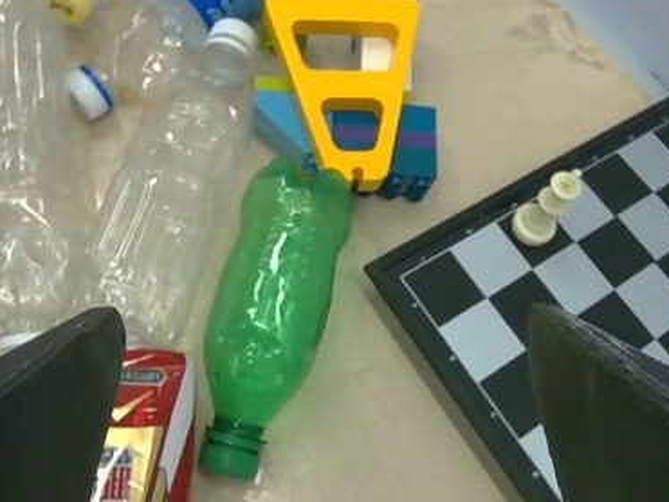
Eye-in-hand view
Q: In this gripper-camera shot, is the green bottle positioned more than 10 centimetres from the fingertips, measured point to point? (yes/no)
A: yes
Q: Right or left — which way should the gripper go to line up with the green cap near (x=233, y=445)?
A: left
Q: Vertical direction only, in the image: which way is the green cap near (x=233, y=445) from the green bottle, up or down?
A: down
